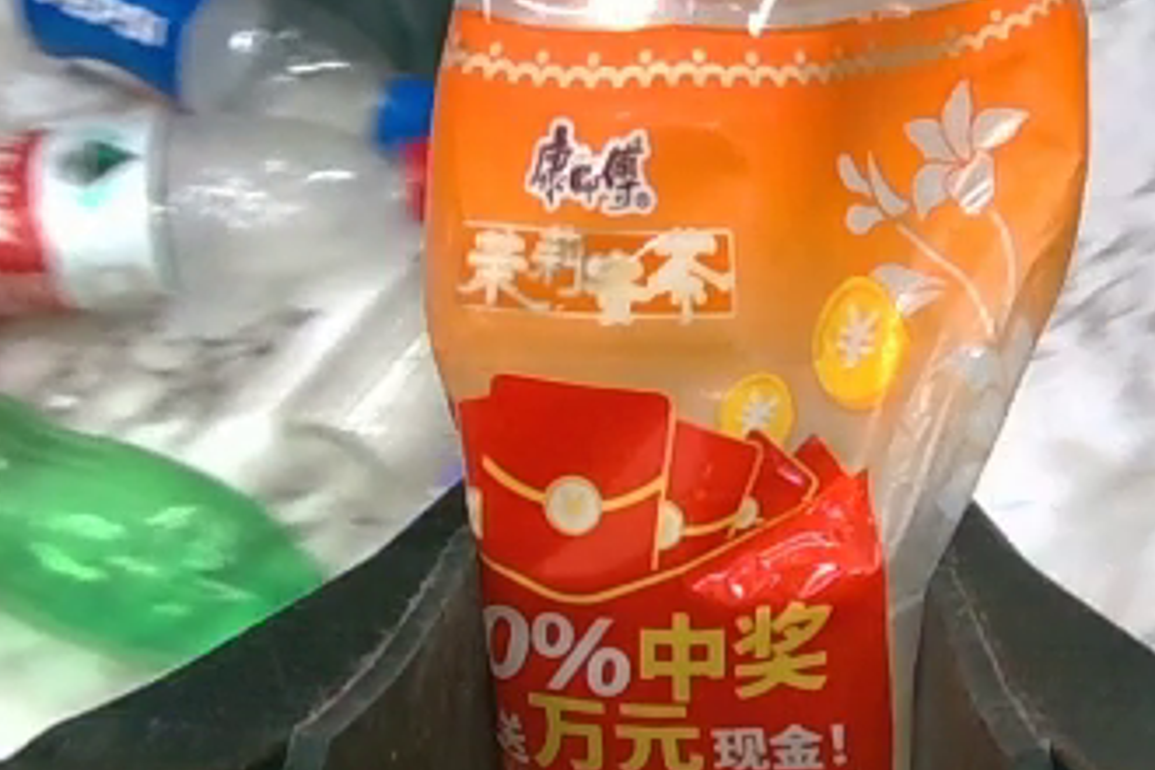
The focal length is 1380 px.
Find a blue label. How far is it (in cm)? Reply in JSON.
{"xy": [113, 1], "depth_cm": 51.9}
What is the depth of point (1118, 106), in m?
0.63
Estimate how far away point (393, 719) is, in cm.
8.4
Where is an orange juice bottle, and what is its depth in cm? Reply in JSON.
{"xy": [757, 159], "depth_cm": 10.3}
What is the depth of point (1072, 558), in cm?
48.7
